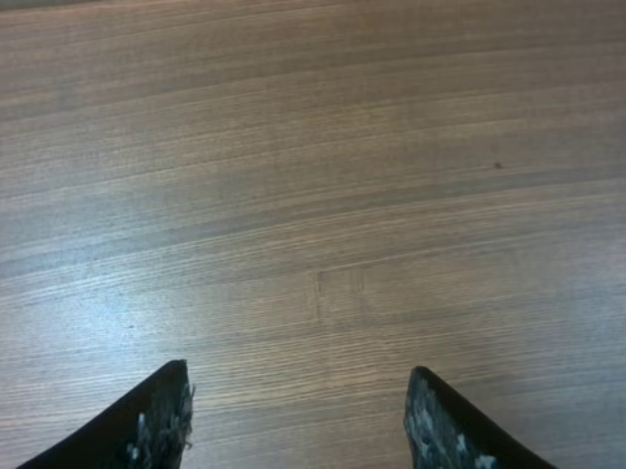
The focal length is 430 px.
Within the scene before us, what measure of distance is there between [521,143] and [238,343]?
0.992 ft

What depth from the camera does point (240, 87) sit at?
1.262ft

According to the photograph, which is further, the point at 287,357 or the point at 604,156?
the point at 604,156

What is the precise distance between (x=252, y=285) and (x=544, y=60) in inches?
13.39

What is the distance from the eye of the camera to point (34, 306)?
344 mm

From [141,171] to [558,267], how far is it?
0.37m

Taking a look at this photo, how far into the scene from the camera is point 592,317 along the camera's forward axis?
0.35 m

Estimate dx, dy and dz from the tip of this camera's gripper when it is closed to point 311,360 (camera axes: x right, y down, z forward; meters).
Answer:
(0.001, 0.068, 0.247)

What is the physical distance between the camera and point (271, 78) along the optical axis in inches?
15.24

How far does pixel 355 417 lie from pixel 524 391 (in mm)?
138

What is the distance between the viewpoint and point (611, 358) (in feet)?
1.14

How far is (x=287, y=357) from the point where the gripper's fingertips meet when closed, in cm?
25.6

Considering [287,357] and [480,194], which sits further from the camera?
[480,194]

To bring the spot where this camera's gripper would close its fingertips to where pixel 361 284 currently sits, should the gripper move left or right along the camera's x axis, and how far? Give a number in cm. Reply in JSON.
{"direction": "right", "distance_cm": 4.4}

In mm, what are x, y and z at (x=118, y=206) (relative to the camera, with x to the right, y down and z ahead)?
(-169, -24, 361)

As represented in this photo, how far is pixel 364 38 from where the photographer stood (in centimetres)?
39.7

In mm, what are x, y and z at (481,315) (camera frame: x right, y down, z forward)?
(139, 67, 352)

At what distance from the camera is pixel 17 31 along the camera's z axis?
1.279 feet

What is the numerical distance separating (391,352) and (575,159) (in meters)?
0.24

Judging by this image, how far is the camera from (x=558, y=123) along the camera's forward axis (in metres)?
0.39

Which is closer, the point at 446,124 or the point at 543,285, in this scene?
the point at 543,285

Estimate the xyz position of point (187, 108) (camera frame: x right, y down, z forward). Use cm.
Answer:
(-11.4, -11.4, 38.0)

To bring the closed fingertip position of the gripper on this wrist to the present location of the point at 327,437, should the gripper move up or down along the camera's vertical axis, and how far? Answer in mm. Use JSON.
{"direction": "down", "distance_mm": 125}

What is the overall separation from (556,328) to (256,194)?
0.902 ft

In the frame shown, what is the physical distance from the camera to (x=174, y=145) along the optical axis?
14.68 inches
